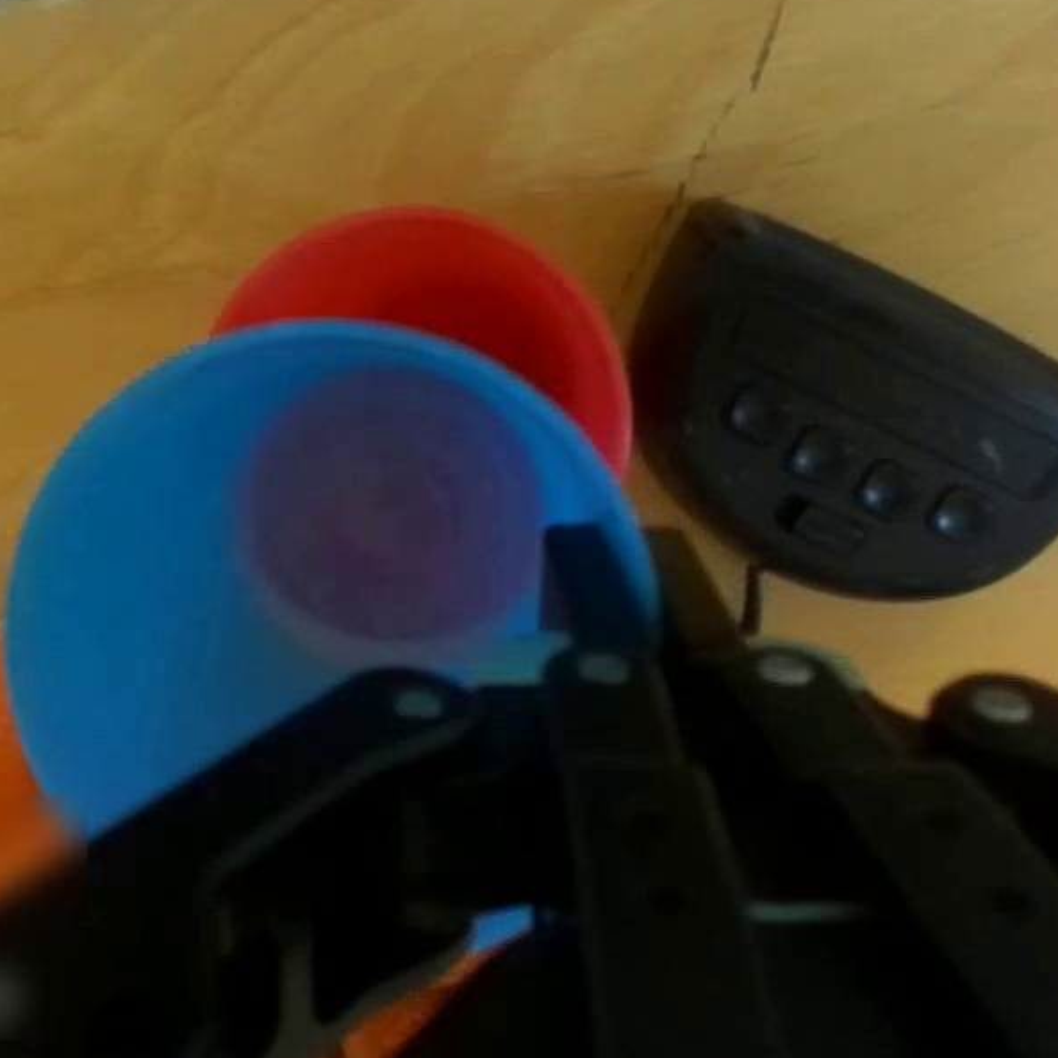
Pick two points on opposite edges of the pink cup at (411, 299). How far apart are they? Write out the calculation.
Actual size ≈ 6.3 cm
Edge pixels: (272, 253), (622, 370)
Apparent size = √((622 - 272)² + (370 - 253)²) = 369 px
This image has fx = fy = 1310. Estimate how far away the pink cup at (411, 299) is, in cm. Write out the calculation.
Distance from the camera = focal length × actual size / apparent size = 1310 × 6.3 / 369 = 22.4 cm
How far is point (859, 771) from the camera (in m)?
0.104
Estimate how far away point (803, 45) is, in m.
0.287
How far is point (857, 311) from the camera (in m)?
0.257
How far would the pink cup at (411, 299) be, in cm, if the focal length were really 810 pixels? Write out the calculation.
Distance from the camera = focal length × actual size / apparent size = 810 × 6.3 / 369 = 13.8 cm
